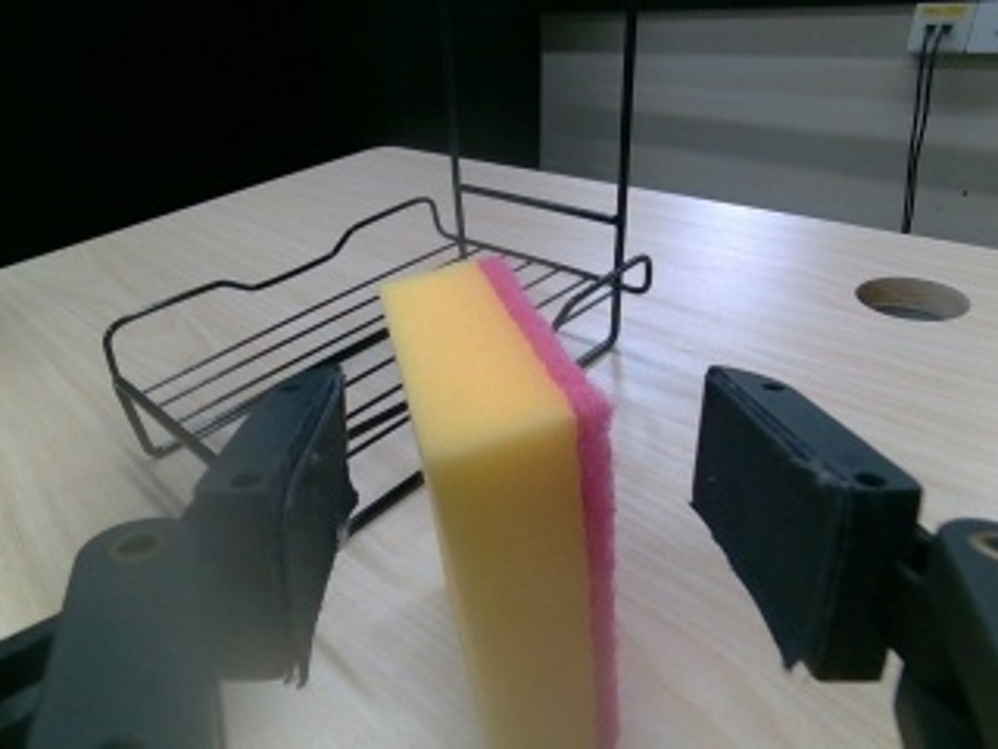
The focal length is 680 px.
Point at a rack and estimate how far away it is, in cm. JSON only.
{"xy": [257, 335], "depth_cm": 38.4}
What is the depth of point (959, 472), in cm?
23.6
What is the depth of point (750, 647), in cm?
18.9
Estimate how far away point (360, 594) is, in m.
0.221
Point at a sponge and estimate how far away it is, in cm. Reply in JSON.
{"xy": [500, 454], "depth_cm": 10.8}
